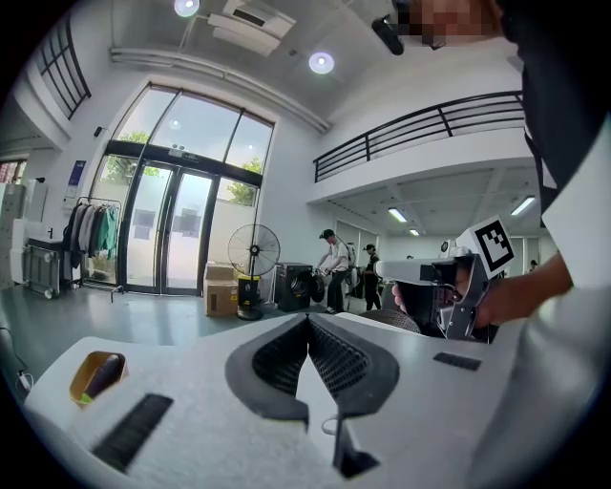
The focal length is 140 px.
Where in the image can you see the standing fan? [253, 251]
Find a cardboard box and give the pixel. [221, 292]
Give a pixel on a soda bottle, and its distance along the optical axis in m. no soda bottle visible
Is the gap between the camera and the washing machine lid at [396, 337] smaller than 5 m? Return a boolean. not in frame
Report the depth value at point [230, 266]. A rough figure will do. 2.4 m
